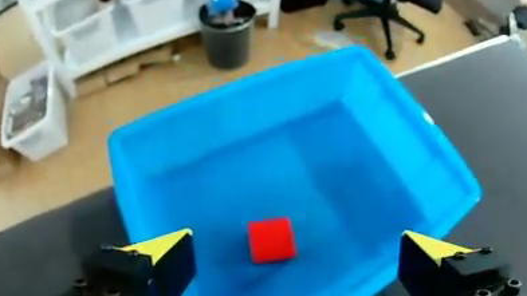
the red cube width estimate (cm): 3.1
